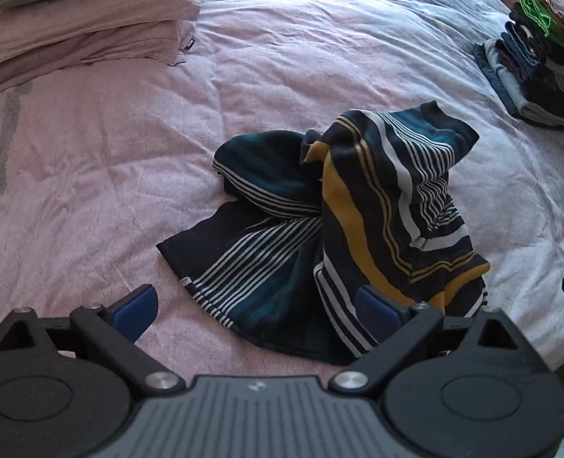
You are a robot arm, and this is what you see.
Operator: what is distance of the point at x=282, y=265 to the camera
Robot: 35.4 cm
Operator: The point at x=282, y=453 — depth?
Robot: 4.4 cm
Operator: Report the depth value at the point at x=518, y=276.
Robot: 37.2 cm
